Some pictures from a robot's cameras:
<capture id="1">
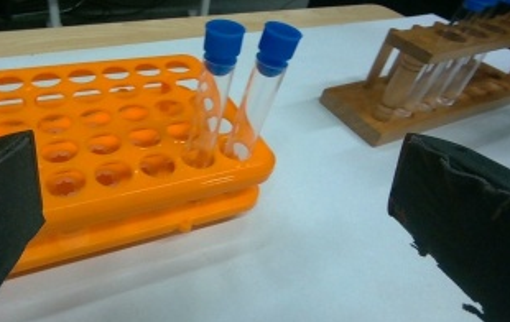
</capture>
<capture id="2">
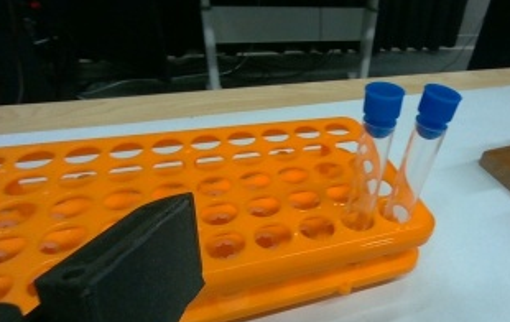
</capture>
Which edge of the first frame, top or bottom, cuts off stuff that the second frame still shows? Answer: Top
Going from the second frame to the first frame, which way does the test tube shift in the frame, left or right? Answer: Left
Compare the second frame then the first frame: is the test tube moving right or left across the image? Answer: Left
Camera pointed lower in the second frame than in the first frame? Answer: No
